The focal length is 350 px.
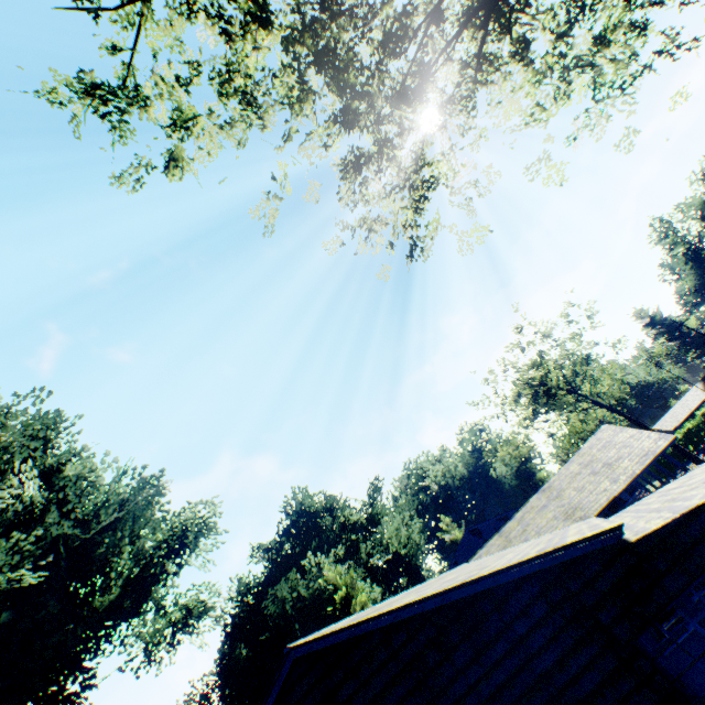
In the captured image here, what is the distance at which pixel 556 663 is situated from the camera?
18.6 feet

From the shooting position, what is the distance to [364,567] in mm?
45031

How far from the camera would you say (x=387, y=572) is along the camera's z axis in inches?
1694

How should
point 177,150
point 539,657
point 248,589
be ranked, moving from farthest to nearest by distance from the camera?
point 248,589 > point 177,150 > point 539,657

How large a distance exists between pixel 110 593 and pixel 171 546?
465cm

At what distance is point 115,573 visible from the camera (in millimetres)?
26266

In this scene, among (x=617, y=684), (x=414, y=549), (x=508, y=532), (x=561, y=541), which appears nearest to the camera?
(x=617, y=684)

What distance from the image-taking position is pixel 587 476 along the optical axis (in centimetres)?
1606

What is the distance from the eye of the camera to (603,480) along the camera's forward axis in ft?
48.3

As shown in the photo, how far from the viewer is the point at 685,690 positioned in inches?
209

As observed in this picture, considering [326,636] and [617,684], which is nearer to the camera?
[617,684]

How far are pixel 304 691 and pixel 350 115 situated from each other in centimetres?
1363

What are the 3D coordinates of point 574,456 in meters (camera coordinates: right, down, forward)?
(11.87, 5.56, 18.84)

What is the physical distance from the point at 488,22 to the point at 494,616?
15.6m

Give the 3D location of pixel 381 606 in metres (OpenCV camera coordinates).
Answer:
(0.73, 6.34, 8.80)

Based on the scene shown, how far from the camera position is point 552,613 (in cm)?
593

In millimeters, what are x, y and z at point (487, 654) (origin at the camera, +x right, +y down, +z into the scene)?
(2354, 5274, 6148)

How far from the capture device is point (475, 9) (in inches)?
395

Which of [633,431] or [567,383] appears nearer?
[633,431]

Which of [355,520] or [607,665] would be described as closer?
[607,665]

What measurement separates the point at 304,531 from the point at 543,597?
49.1 meters

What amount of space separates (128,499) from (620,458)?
1276 inches

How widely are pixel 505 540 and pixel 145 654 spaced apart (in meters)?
28.5
